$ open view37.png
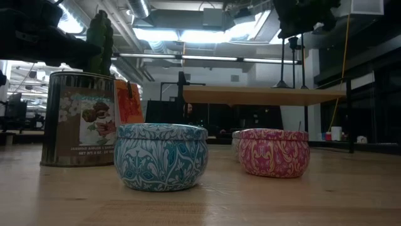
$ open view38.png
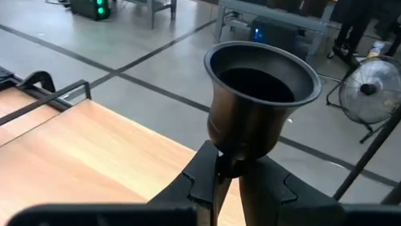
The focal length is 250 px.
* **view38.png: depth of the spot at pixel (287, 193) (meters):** 0.063
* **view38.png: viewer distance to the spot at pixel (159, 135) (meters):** 0.334
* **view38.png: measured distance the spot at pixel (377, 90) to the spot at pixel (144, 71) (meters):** 2.043
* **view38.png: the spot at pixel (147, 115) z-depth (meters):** 1.942
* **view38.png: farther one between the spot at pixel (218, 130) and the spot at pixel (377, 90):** spot at pixel (377, 90)
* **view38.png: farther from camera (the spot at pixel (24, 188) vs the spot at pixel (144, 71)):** spot at pixel (144, 71)
